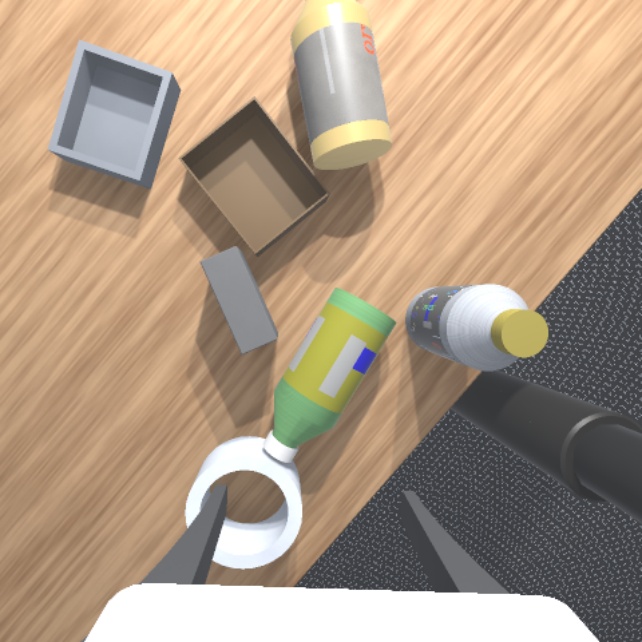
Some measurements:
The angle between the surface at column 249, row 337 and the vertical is 90 deg.
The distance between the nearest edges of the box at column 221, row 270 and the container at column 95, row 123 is 9 cm.
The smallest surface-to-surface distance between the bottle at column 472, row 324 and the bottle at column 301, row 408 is 2 cm.
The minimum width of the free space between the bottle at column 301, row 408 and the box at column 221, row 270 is 2 cm.
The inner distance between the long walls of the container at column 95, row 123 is 7 cm.
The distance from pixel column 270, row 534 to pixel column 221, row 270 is 24 cm.
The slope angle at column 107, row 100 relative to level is 0 deg.
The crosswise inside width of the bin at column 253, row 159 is 8 cm.
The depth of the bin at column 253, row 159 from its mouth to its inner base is 3 cm.
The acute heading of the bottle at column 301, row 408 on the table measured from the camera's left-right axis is 59 deg.
